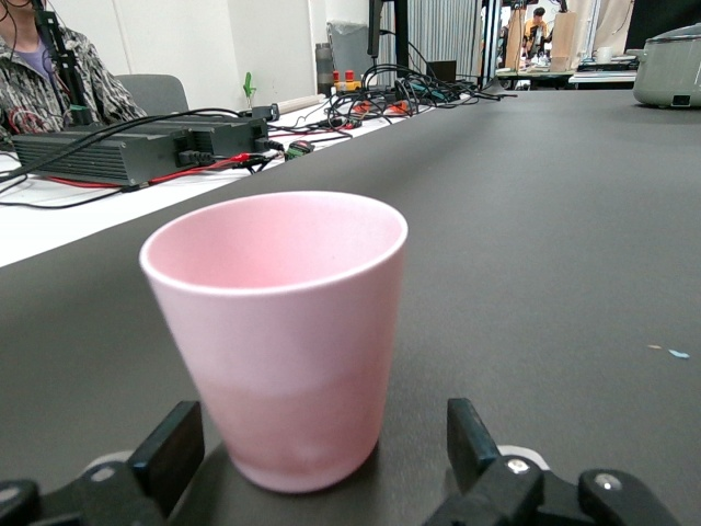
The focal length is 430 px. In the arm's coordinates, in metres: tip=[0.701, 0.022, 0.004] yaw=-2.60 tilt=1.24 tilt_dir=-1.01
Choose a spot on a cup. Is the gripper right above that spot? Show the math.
Cup: at (296, 347)
Where the gripper would land: (327, 428)
Gap right in the image ~ 0.000 m
Gap up in the image ~ -0.040 m (as if seen from straight overhead; perspective puts the point's pixel above the landing spot)
Image right, in the arm's axes = (cos(yaw), sin(yaw)) = (cos(-2.60), sin(-2.60)) = (-0.857, -0.516)
Image up, in the arm's axes = (-sin(yaw), cos(yaw)) = (0.516, -0.857)
Move = gap right * image right + gap up * image up = 0.000 * (-0.857, -0.516) + (-0.040) * (0.516, -0.857) = (-0.021, 0.034) m
New position = tip + move = (0.701, 0.022) + (-0.021, 0.034) = (0.680, 0.056) m
Length of the move = sqrt((-0.021)**2 + 0.034**2) = 0.040 m
Lined up (within 0.02 m)? 0.040 >= 0.02, so no
